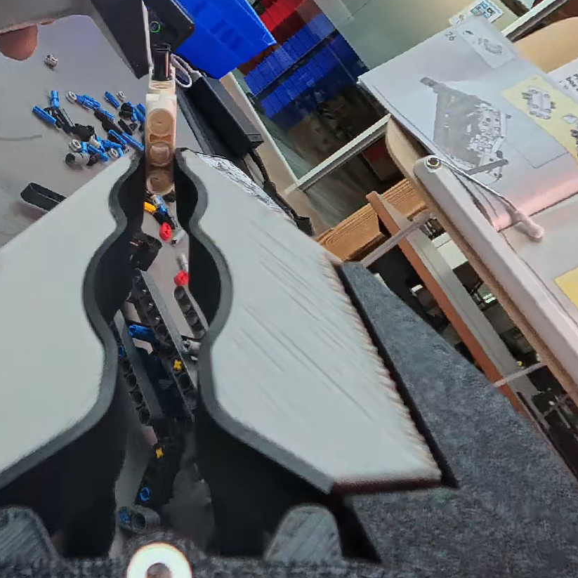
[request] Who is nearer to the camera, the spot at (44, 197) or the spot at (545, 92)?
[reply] spot at (44, 197)
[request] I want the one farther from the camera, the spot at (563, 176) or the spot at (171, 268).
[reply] spot at (563, 176)
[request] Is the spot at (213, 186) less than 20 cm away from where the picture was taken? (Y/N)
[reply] Y
